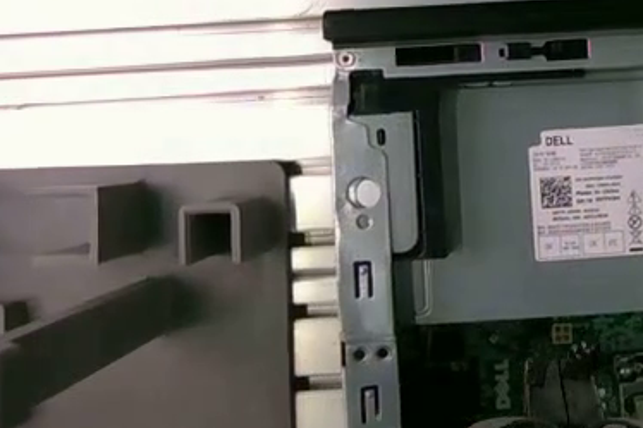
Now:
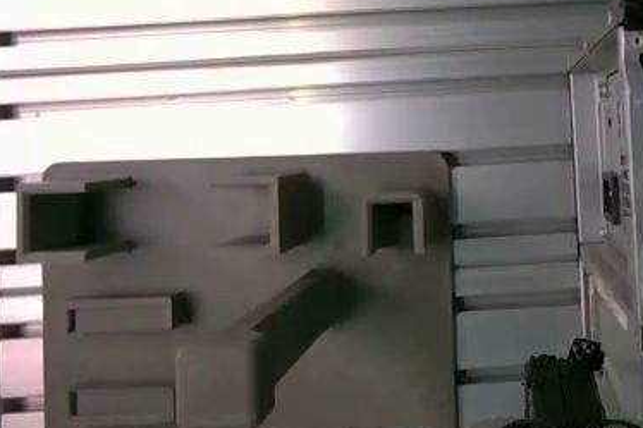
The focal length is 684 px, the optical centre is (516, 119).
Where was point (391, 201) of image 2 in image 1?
[212, 211]
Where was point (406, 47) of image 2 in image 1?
[246, 58]
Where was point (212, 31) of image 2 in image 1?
[55, 42]
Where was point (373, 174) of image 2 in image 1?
[210, 183]
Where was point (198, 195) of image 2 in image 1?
[37, 204]
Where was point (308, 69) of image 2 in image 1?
[150, 80]
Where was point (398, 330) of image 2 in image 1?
[233, 338]
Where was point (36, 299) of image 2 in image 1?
out of view
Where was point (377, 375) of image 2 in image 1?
[212, 382]
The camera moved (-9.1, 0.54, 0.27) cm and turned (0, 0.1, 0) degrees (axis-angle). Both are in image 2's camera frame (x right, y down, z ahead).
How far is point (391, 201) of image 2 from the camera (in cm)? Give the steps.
In image 1: (212, 211)
Lens distortion: small
With the camera's turn undone = (212, 211) rotated by (0, -0.1, 0) degrees = (211, 211)
Shift in x = 211 - 391 = -180 px
Pixels from centre = 211 - 516 = -305 px
Depth = (focal length * move right - pixels from centre * move ahead) / shift = (684 * (-9.1) - (-305) * 0.27) / (-180) = (-6224.4 - (-82.35)) / (-180) = -6142.05 / (-180) = 34.1 cm
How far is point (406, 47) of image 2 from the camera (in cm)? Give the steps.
In image 1: (246, 58)
Lens distortion: small
With the camera's turn undone = (246, 58) rotated by (0, -0.1, 0) degrees = (245, 58)
Shift in x = 245 - 406 = -161 px
Pixels from centre = 245 - 516 = -271 px
Depth = (focal length * move right - pixels from centre * move ahead) / shift = (684 * (-9.1) - (-271) * 0.27) / (-161) = (-6224.4 - (-73.17)) / (-161) = -6151.23 / (-161) = 38.2 cm
